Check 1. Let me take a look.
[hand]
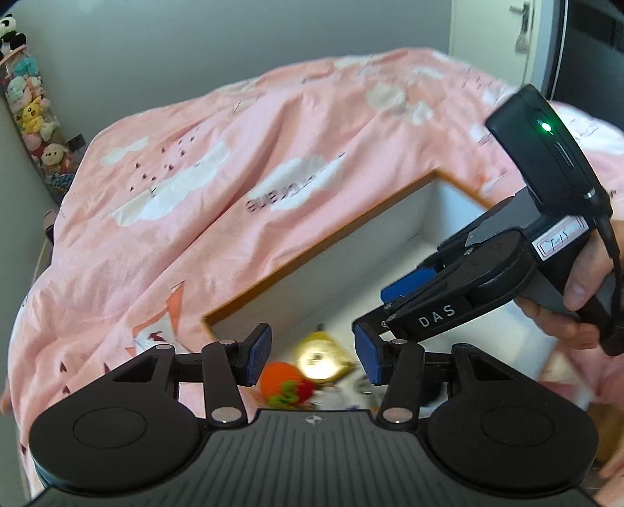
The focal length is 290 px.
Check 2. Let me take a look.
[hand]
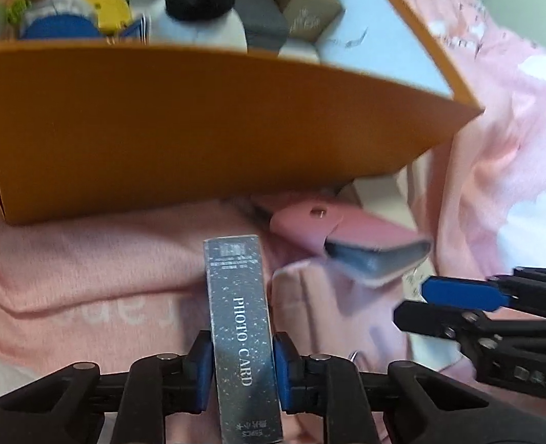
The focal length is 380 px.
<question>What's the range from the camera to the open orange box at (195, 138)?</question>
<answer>15.7cm</answer>
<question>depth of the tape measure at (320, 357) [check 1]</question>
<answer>27.3cm</answer>
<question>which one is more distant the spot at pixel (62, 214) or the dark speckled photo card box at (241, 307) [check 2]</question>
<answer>the spot at pixel (62, 214)</answer>
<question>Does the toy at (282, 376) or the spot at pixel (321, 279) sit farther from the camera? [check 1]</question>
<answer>the spot at pixel (321, 279)</answer>
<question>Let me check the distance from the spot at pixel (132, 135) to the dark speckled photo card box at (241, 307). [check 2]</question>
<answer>7.7cm</answer>
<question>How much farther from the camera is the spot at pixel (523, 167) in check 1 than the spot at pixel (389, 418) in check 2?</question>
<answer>2.1cm</answer>
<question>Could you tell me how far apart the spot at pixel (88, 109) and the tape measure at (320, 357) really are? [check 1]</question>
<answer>193.4cm</answer>
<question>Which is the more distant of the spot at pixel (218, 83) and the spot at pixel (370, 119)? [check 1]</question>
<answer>the spot at pixel (218, 83)</answer>
